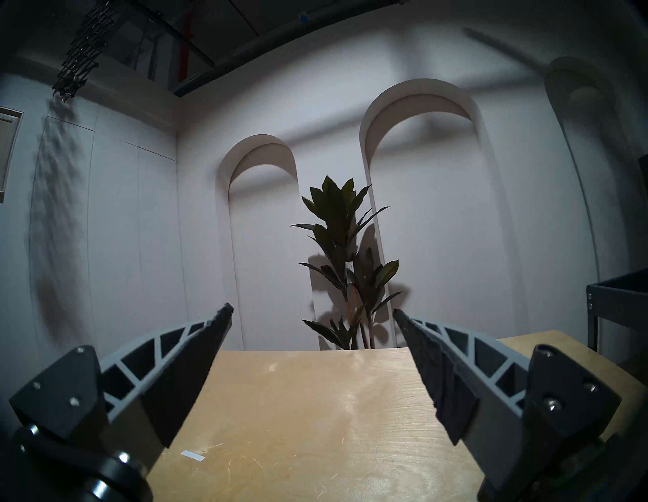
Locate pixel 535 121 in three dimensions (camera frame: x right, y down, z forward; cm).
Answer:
(133.8, -78.7, 123.0)

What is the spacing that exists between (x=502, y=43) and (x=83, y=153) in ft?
9.91

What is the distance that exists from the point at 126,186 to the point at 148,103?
851 mm

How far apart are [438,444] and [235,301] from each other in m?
2.05

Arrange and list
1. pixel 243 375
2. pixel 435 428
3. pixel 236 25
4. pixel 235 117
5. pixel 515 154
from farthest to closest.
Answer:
pixel 236 25, pixel 235 117, pixel 515 154, pixel 243 375, pixel 435 428

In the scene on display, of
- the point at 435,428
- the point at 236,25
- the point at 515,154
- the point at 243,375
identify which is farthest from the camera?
the point at 236,25

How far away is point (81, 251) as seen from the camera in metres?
1.35

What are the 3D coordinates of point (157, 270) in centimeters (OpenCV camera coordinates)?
(-129.9, 17.4, 188.7)

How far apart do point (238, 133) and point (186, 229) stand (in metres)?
0.96

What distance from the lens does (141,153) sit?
1.87 meters

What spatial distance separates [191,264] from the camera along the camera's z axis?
6.914 ft

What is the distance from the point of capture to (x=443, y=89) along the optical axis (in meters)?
1.52

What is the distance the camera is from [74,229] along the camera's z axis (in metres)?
1.32

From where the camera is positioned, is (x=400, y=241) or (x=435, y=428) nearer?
(x=435, y=428)

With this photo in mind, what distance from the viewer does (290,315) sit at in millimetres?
1949

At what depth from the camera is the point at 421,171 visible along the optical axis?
5.453ft

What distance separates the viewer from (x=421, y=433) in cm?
30.2

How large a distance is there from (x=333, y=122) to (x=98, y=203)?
1.76 meters

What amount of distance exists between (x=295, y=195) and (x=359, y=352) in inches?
60.52

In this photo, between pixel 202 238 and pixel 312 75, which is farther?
pixel 202 238

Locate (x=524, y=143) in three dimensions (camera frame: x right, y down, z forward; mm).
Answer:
(1242, -633, 1260)

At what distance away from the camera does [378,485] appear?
0.22 metres

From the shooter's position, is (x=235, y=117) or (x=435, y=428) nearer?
(x=435, y=428)
